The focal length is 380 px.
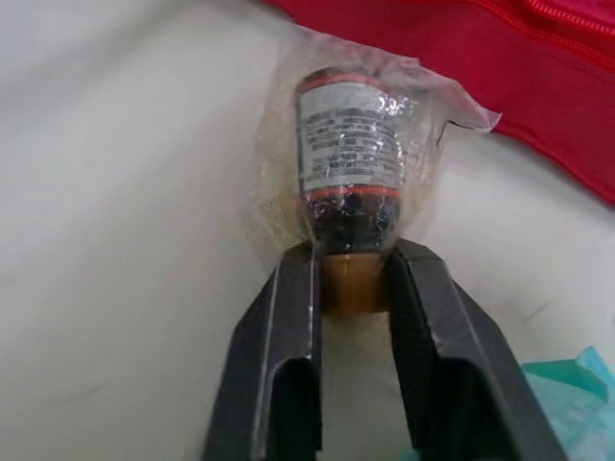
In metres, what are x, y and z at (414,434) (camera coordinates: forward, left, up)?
(0.069, -0.019, -0.038)

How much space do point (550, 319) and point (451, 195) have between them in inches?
1.74

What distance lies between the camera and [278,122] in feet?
0.365

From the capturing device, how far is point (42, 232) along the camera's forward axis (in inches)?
3.98

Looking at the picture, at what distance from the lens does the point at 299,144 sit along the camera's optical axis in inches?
3.80

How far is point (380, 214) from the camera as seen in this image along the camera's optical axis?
8.6 cm

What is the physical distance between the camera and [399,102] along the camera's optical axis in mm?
105

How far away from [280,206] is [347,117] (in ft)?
0.094

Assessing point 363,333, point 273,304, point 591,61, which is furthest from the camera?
point 591,61

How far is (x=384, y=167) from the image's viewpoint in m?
0.089

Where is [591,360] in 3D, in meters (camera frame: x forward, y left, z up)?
(0.087, -0.067, -0.031)

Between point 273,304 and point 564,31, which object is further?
point 564,31

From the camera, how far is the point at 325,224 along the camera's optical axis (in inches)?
3.39

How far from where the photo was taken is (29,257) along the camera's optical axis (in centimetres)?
9.8

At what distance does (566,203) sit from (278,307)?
0.111 metres

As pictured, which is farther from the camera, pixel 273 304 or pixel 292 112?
pixel 292 112

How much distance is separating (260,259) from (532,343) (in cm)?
7.5

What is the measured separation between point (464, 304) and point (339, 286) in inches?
1.07

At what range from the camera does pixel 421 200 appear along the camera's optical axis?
0.364ft

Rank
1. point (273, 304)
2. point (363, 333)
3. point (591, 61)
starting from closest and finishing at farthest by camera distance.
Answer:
point (273, 304)
point (363, 333)
point (591, 61)

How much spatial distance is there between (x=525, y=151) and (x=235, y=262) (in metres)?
0.106

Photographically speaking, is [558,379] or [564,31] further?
[564,31]

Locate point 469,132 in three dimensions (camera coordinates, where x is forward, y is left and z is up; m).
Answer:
(0.128, -0.055, 0.034)
